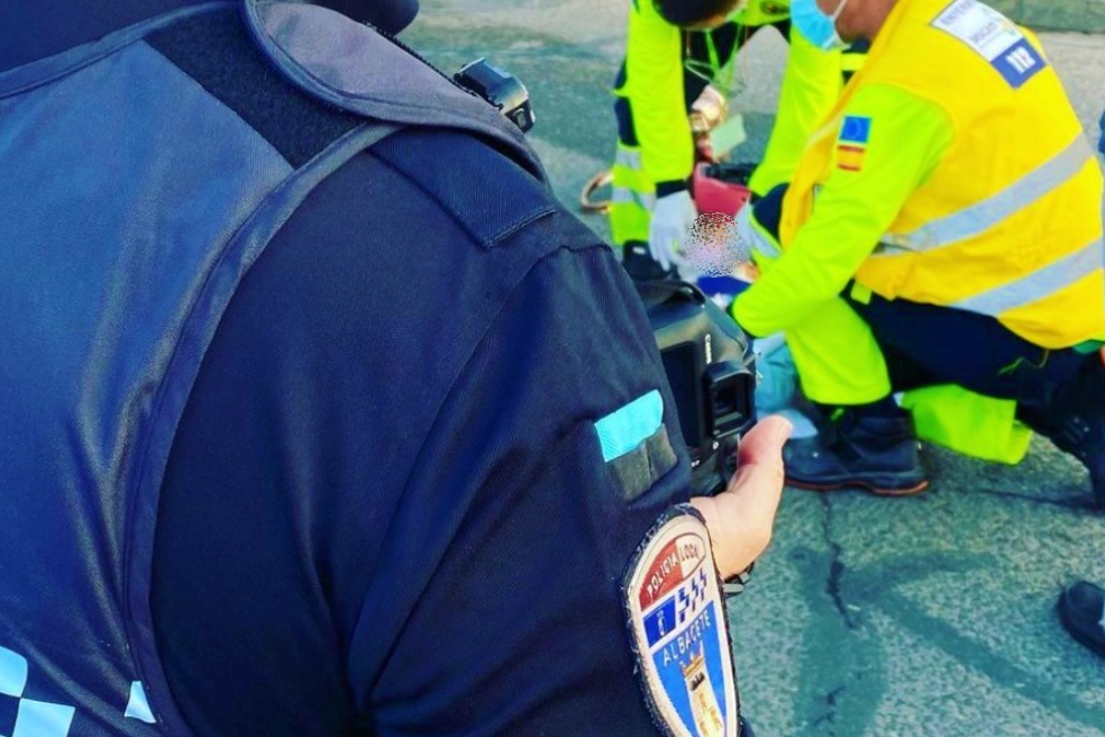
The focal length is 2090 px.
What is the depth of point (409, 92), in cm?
198.0
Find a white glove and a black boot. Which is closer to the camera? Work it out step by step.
White glove: pixel (672, 228), depth ≈ 442.4 cm
Black boot: pixel (860, 452), depth ≈ 386.4 cm
Comparison: 386.4 < 442.4
Answer: black boot
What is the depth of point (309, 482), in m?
1.95
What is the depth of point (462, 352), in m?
1.94
